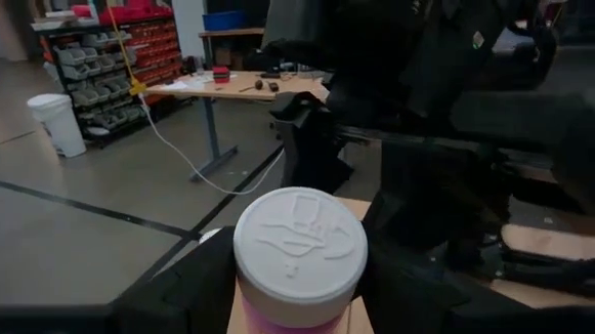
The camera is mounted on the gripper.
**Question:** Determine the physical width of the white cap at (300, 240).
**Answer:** 37 mm

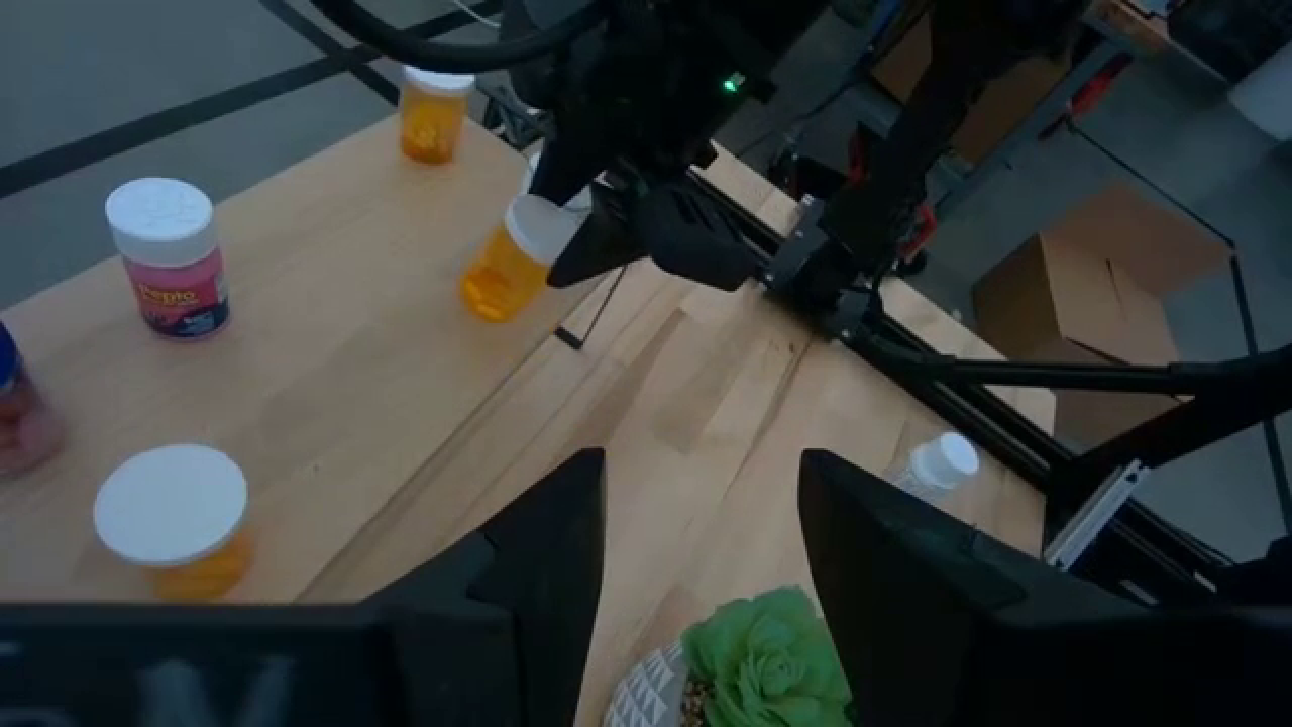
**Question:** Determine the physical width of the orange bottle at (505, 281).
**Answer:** 37 mm

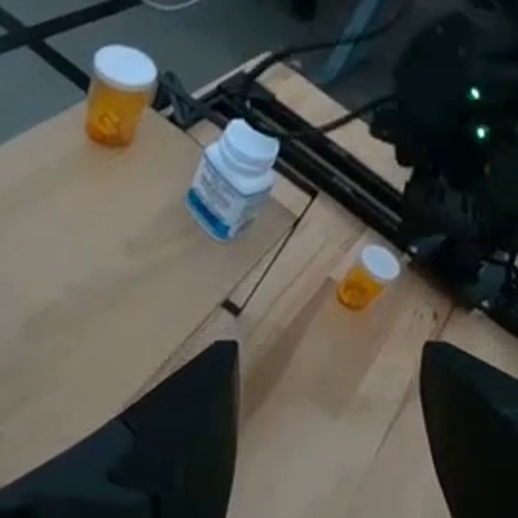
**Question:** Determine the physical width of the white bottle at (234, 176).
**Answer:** 51 mm

